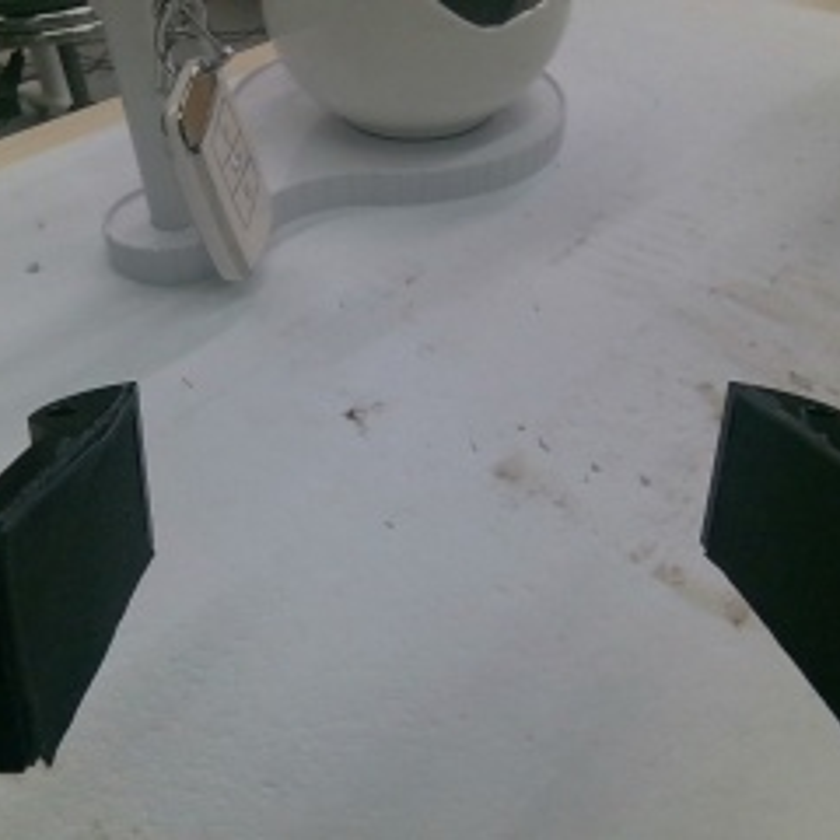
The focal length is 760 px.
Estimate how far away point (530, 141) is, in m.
0.348
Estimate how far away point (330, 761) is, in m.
0.166
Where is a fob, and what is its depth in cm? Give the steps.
Position in the image: (218, 176)
Edge pixels: (181, 75), (254, 269)
Apparent size = √((254 - 181)² + (269 - 75)²) = 207 px
True size ≈ 7.1 cm
Depth = focal length × true size / apparent size = 760 × 7.1 / 207 = 26.1 cm
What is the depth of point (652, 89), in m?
0.425
